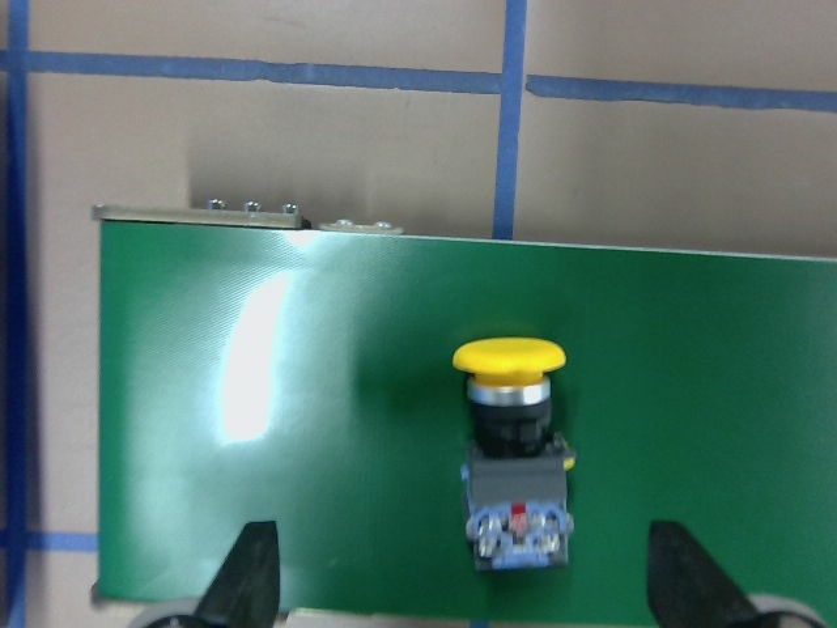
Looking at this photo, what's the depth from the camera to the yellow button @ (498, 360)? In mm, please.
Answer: 218 mm
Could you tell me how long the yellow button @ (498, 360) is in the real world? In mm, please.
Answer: 42 mm
